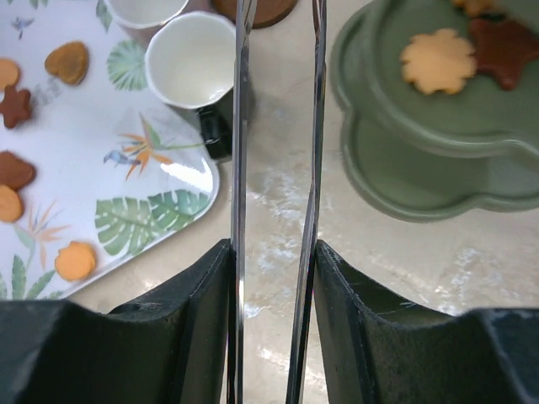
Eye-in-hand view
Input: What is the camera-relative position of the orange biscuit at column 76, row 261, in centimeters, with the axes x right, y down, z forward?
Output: (-21.3, 5.8, 35.0)
